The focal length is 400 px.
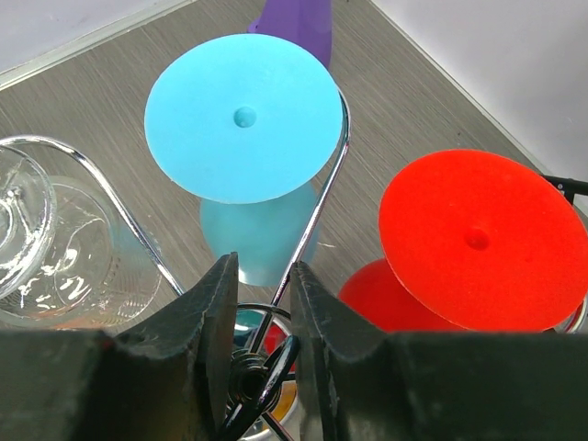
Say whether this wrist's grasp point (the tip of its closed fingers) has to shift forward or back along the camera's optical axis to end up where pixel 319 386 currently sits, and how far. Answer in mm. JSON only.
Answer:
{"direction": "back", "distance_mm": 76}

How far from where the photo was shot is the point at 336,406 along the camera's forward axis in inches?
2.29

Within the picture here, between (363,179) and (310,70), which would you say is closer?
(310,70)

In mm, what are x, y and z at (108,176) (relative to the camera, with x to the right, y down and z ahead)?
(-235, -55, 491)

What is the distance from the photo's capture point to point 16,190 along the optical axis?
13.3 centimetres

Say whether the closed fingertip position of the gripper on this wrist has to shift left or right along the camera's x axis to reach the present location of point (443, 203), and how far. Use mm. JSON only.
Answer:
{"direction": "right", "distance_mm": 70}

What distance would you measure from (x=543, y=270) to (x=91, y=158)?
505 millimetres

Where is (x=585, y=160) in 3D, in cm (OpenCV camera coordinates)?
(39.6, -8.2, 55.9)

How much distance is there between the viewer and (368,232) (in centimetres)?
51.7

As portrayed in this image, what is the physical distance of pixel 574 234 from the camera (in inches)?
6.06

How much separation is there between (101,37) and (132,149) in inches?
7.97

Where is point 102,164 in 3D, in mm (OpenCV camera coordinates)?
(-247, -71, 496)

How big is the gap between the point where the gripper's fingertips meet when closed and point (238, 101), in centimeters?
6.7

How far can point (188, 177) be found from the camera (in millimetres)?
144

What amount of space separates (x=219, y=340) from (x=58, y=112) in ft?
1.776

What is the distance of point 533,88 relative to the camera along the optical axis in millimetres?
560

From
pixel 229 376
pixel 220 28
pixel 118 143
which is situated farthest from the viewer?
pixel 220 28

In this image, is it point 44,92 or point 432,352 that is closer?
point 432,352

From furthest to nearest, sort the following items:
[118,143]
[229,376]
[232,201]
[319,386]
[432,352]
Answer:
1. [118,143]
2. [232,201]
3. [229,376]
4. [319,386]
5. [432,352]

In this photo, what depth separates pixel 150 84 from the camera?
0.547 meters

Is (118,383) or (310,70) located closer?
(118,383)

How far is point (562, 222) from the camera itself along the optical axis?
156 millimetres

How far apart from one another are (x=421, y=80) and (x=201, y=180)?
56.4cm

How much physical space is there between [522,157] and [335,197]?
0.294 meters

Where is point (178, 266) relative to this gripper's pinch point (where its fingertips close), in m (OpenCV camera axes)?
(-0.126, 0.038, 0.316)

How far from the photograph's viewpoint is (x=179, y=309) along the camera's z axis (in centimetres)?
9.4

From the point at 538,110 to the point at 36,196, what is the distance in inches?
24.84
